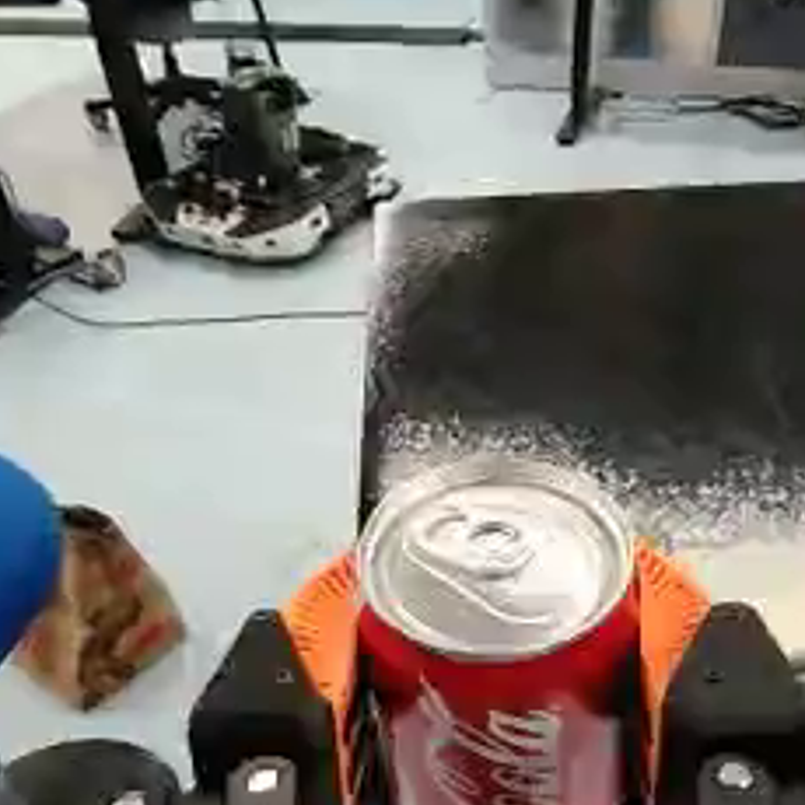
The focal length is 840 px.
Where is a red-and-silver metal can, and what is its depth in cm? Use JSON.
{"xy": [495, 561], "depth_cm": 16.1}
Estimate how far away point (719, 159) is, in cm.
273.2
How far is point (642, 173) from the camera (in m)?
2.645
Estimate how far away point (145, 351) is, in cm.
187.2
